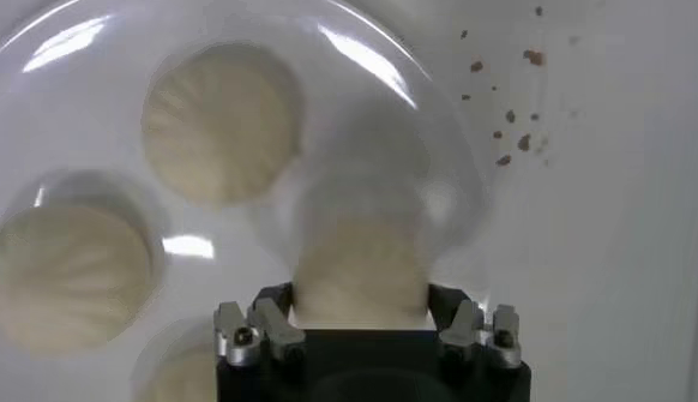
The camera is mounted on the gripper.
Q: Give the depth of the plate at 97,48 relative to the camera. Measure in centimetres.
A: Approx. 22 cm.
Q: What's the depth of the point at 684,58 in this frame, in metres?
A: Approx. 0.29 m.
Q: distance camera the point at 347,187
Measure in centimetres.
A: Approx. 26 cm.
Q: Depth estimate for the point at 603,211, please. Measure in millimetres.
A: Approx. 292 mm.
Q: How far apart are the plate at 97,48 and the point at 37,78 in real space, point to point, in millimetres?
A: Approx. 36 mm.
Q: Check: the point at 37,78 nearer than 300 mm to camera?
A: Yes.
